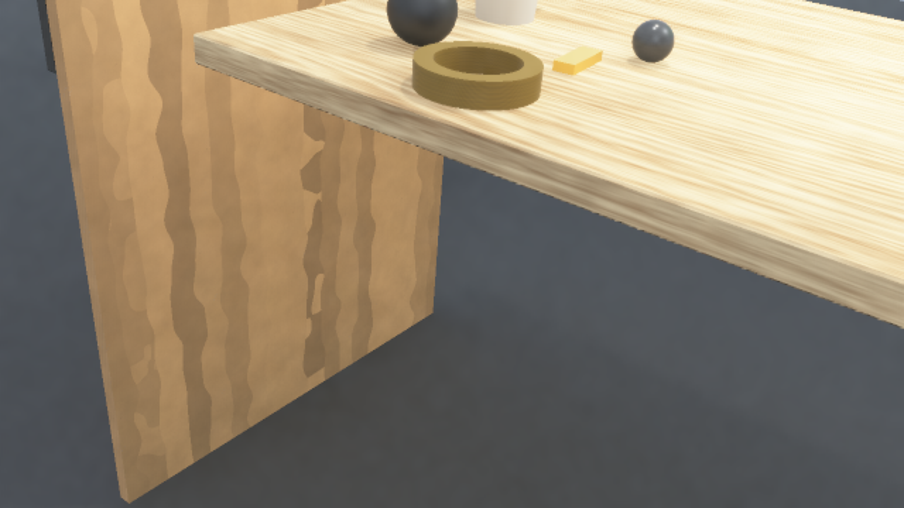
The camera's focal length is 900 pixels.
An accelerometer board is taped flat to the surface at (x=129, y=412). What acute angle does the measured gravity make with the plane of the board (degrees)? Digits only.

0

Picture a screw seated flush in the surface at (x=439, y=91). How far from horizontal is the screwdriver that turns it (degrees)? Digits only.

0

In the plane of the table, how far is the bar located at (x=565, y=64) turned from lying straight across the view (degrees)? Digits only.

58

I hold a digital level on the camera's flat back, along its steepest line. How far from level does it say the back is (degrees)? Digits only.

61

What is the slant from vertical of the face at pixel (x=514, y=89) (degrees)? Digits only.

0

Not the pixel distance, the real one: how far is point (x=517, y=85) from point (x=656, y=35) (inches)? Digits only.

8

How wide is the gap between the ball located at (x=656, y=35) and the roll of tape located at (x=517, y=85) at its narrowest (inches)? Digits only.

5

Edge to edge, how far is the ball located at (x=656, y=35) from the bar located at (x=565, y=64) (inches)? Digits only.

1

